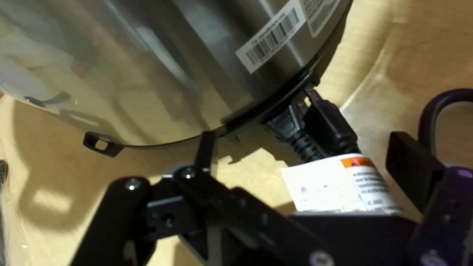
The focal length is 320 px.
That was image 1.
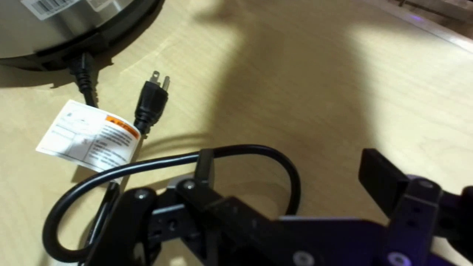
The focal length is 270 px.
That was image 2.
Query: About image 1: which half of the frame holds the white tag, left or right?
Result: right
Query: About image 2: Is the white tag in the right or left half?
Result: left
